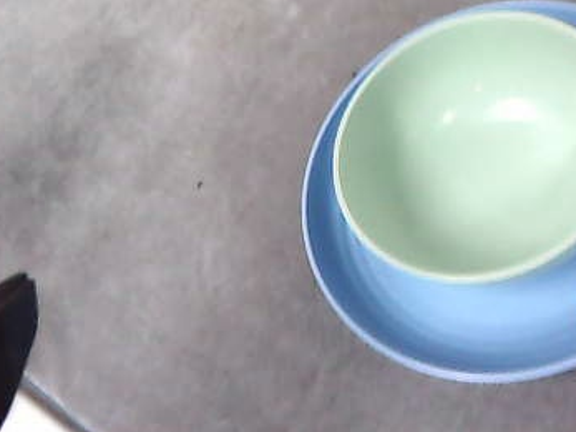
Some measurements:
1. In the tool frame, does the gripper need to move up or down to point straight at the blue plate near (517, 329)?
Move the gripper down.
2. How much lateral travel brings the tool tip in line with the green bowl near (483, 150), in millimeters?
92 millimeters to the right, roughly.
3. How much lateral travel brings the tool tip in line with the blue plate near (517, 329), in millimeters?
93 millimeters to the right, roughly.
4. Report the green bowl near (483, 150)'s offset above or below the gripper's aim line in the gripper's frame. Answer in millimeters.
Move 89 millimeters down.
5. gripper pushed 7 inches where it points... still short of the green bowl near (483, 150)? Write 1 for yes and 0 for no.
1
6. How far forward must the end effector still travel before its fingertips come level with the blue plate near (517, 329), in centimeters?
I'd say 17.7 centimeters.
